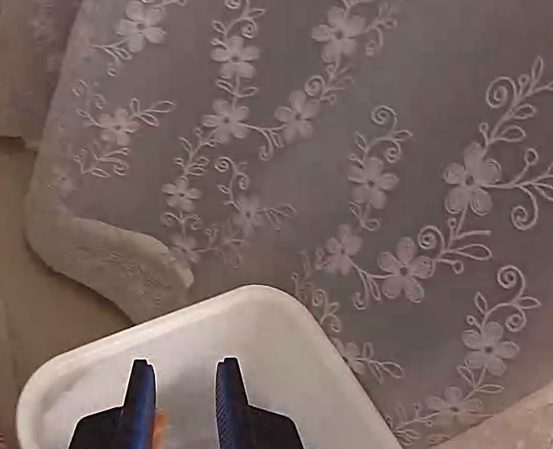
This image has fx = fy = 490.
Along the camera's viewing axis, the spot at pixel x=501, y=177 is 227 millimetres out.
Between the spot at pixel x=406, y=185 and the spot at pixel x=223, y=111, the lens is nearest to the spot at pixel x=406, y=185.
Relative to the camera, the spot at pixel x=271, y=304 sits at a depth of 347 millimetres.
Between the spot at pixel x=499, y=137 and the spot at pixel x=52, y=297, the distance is 492 millimetres.
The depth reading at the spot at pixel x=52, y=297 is 518 millimetres.
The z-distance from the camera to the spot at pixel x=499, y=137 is 227 millimetres.
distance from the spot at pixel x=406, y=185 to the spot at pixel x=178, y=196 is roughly 221 millimetres
